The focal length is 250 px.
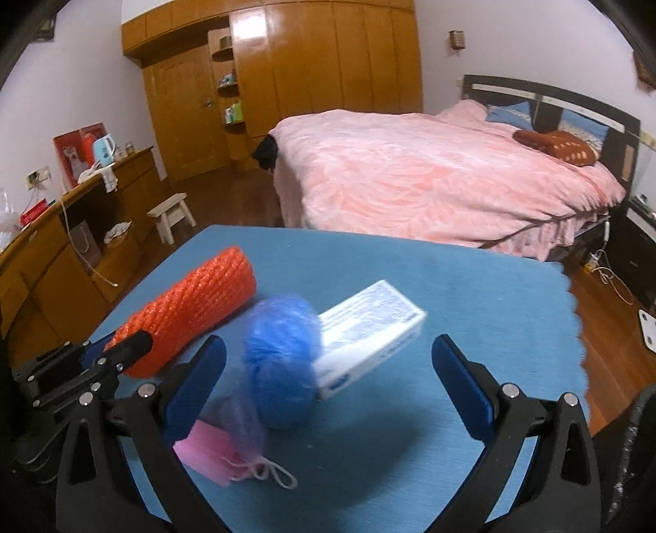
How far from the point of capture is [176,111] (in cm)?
234.6

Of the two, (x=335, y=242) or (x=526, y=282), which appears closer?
(x=526, y=282)

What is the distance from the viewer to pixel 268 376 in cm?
13.6

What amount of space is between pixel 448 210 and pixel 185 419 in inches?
20.92

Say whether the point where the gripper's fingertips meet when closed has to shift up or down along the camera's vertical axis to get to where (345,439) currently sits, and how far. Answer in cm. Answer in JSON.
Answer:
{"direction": "down", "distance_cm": 8.4}

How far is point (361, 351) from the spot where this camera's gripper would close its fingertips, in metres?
0.053

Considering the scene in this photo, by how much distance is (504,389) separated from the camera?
0.204 feet

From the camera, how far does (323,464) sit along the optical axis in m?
0.135

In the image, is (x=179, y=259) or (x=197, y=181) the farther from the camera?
(x=197, y=181)

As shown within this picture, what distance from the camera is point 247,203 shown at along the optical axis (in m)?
1.872

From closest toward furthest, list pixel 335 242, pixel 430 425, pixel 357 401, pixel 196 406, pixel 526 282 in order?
pixel 196 406, pixel 430 425, pixel 357 401, pixel 526 282, pixel 335 242

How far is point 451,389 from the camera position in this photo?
85mm

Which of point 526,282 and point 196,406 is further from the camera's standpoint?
point 526,282

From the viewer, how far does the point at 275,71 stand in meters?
2.069

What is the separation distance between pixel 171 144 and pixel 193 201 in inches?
54.55

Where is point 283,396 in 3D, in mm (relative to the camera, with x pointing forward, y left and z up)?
(134, 28, -76)

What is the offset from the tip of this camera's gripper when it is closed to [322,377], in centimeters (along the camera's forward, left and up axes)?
(3.0, 0.6, -3.7)

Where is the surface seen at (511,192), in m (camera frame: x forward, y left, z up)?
(0.494, -0.460, 0.196)

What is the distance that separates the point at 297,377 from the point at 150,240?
1.917 metres

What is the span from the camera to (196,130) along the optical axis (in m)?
2.598

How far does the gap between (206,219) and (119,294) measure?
93.0 cm

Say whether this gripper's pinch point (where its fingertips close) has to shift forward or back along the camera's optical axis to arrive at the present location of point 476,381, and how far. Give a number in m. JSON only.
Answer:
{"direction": "back", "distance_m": 0.059}

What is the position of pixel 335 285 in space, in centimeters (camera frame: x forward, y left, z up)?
(27.6, -0.7, -1.8)

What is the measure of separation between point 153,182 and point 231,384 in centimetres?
213.2

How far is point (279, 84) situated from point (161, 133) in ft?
5.744

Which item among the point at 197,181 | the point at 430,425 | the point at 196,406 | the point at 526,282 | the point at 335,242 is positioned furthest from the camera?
the point at 197,181

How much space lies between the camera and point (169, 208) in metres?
1.439
